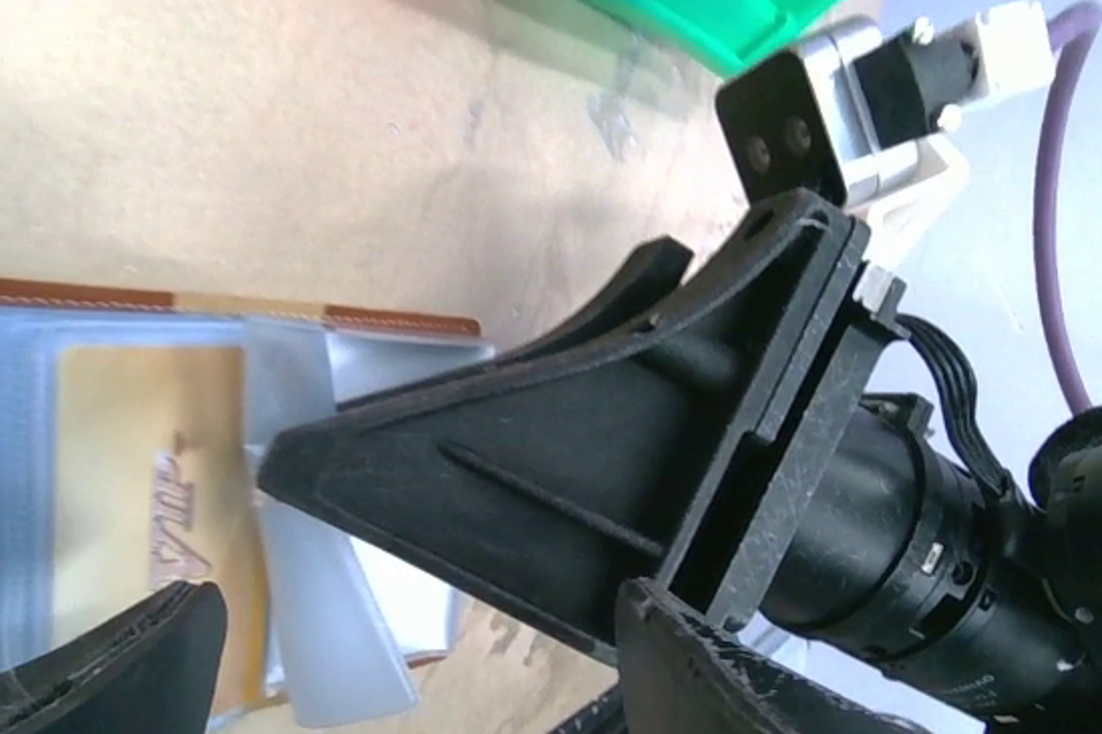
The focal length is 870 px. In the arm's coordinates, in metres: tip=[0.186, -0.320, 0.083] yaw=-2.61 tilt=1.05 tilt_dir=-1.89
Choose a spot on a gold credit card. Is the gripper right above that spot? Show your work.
Gold credit card: at (145, 485)
Where the gripper would land: (193, 530)
Offset right in the picture ≈ -0.011 m
Offset up in the picture ≈ 0.012 m
Picture right, in the arm's axes = (cos(yaw), sin(yaw)) = (cos(-2.61), sin(-2.61)) = (-0.862, -0.507)
Picture up, in the arm's axes = (-sin(yaw), cos(yaw)) = (0.507, -0.862)
Move = offset right × picture right + offset up × picture up = -0.011 × (-0.862, -0.507) + 0.012 × (0.507, -0.862) = (0.016, -0.005) m
Goal = tip + move = (0.186, -0.320) + (0.016, -0.005) = (0.202, -0.325) m
Distance to move = √(0.016² + (-0.005)²) = 0.017 m
Lined up (within 0.02 m)? 0.017 < 0.02, so yes
